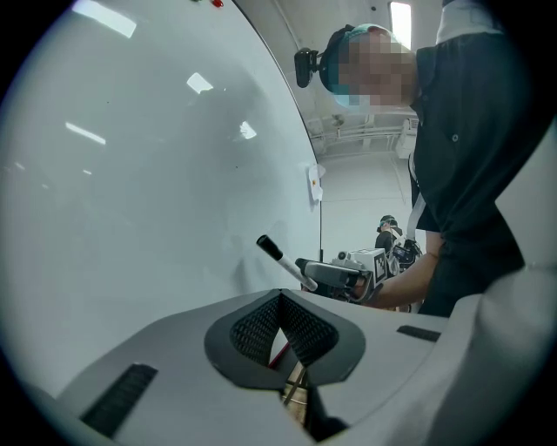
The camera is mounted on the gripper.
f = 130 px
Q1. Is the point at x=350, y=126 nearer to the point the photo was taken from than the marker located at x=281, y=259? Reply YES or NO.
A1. NO

